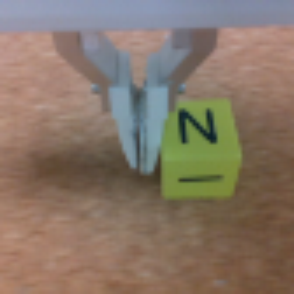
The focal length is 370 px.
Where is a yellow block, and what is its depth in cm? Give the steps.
Location: (201, 152)
Edge pixels: (201, 103), (201, 197)
Size in pixels = 197 - 103 = 94 px
Physical size ~ 4.6 cm
Distance from the camera = focal length * physical size / size in pixels = 370 * 4.6 / 94 = 18.1 cm
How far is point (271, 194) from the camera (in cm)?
18.4
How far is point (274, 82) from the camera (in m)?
0.23
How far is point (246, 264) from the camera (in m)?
0.16
